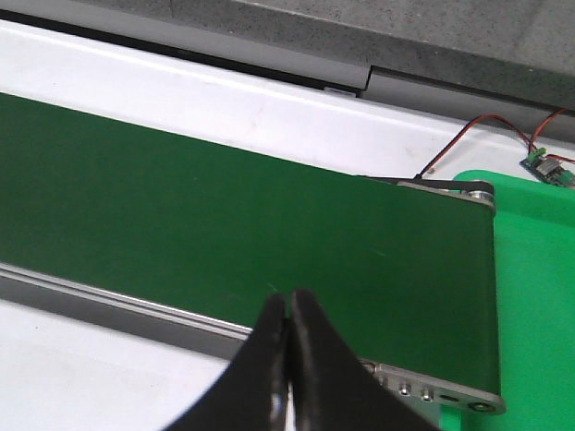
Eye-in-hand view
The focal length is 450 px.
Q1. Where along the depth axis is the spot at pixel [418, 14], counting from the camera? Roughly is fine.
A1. About 476 millimeters

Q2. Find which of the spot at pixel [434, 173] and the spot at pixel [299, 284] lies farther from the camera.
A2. The spot at pixel [434, 173]

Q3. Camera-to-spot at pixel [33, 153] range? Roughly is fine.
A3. About 352 millimeters

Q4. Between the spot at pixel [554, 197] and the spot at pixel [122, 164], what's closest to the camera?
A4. The spot at pixel [122, 164]

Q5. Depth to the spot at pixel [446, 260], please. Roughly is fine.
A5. About 329 millimeters

